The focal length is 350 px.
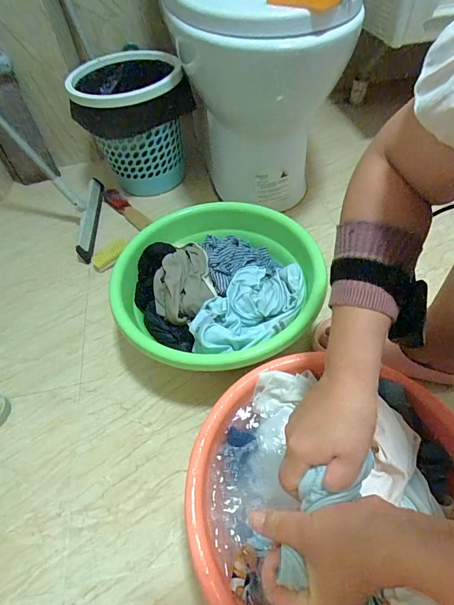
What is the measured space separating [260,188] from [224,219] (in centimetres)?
17.0

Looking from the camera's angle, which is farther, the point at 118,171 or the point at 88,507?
the point at 118,171

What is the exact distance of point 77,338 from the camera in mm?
696

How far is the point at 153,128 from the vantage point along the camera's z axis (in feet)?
2.628

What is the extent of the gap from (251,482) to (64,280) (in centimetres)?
59.5

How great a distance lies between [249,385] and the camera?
48.5cm

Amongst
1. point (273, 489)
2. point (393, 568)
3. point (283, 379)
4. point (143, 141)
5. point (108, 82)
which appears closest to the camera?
point (393, 568)

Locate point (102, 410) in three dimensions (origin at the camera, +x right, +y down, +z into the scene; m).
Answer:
(-0.213, 0.185, 0.606)

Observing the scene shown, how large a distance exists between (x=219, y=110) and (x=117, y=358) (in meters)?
0.531

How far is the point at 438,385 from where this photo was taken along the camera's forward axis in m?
0.585

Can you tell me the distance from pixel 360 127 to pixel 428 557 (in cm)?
111.6

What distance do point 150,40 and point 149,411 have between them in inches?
42.55

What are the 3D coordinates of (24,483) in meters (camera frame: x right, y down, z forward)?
(-0.310, 0.278, 0.541)

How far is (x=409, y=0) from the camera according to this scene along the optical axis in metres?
0.717

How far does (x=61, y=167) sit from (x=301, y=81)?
0.749m

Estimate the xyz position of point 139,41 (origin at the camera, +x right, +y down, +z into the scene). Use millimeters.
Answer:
(-264, -791, 1067)

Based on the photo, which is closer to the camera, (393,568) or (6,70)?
(393,568)

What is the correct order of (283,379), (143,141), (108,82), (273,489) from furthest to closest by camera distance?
(108,82), (143,141), (283,379), (273,489)

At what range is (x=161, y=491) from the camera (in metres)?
0.520

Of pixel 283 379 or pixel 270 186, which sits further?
pixel 270 186

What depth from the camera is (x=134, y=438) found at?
22.40 inches

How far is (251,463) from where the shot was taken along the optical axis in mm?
448

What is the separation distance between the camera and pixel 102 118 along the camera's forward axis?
76.6 centimetres
